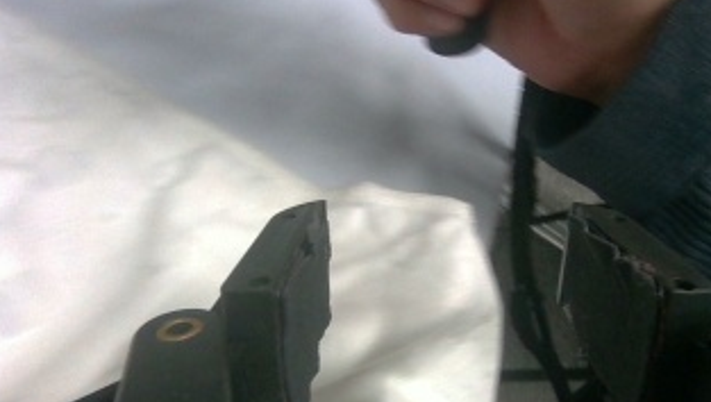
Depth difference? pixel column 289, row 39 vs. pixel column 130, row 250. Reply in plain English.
Estimated 0.084 meters.

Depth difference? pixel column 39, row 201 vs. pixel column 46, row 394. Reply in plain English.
Estimated 0.025 meters.

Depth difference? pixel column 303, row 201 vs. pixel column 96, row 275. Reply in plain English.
Estimated 0.041 meters.

